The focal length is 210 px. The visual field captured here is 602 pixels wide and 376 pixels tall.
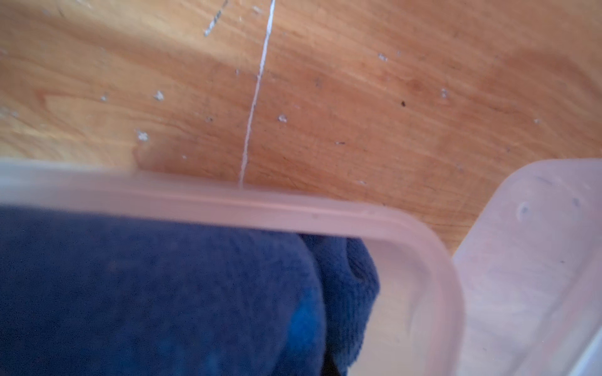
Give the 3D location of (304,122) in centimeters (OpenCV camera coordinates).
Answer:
(0.5, -2.8, 10.2)

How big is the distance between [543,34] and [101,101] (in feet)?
0.71

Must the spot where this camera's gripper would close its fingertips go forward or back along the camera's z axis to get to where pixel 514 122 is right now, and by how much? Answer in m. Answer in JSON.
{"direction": "forward", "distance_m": 0.018}

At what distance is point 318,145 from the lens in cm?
10.4

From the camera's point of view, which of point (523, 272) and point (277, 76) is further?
point (523, 272)

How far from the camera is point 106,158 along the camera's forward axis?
9.4 cm

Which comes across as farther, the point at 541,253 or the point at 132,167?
the point at 541,253

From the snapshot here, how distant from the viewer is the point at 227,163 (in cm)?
10.0

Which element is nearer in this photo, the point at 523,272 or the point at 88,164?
the point at 88,164

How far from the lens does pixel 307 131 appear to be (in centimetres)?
10.3

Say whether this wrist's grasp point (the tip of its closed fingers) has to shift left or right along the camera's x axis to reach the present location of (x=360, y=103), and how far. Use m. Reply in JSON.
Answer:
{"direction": "right", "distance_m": 0.032}

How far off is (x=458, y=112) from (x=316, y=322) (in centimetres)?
11.7

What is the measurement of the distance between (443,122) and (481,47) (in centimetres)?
3.9

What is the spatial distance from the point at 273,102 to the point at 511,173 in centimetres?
13.6

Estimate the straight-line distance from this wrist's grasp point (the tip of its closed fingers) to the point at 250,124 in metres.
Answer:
0.08

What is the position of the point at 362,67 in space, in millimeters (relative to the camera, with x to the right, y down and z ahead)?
(33, -52, 102)

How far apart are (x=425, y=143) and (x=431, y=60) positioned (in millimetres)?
38

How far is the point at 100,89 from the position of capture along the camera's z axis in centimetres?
9.1

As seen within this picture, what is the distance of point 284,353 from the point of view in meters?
0.07

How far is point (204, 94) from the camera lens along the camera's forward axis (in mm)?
96

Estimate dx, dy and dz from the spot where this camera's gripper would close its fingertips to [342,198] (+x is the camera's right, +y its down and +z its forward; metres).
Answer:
(0.024, -0.043, 0.013)

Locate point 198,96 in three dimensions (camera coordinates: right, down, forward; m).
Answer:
(-0.043, -0.037, 0.096)

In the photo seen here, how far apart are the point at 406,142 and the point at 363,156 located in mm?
23

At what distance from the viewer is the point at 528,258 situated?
0.401 feet

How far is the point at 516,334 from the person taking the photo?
12.5cm
